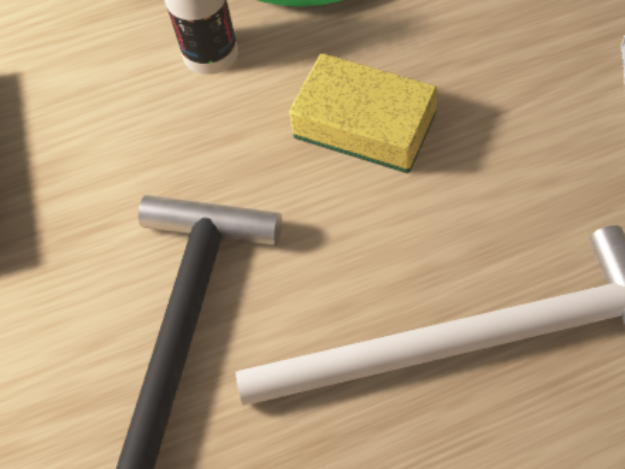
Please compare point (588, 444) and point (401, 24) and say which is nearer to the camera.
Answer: Point (588, 444) is in front.
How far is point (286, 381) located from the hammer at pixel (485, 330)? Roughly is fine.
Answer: Around 15 cm.
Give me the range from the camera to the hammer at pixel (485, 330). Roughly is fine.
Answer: That's 61 cm.
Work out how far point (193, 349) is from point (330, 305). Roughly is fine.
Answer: I get 11 cm.
